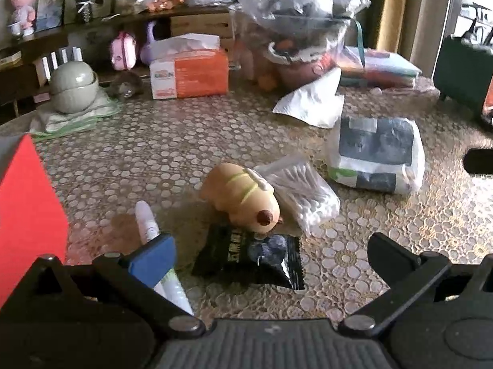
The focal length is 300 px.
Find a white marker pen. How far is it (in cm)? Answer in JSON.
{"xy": [147, 219], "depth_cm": 24.4}
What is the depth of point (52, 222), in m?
0.206
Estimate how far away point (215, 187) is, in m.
0.252
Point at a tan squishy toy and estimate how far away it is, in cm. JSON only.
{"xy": [241, 196], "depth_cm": 24.0}
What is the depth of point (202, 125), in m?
0.410
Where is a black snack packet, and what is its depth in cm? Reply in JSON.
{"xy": [249, 260], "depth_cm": 20.8}
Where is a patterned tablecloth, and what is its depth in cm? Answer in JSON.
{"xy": [163, 150], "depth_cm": 35.8}
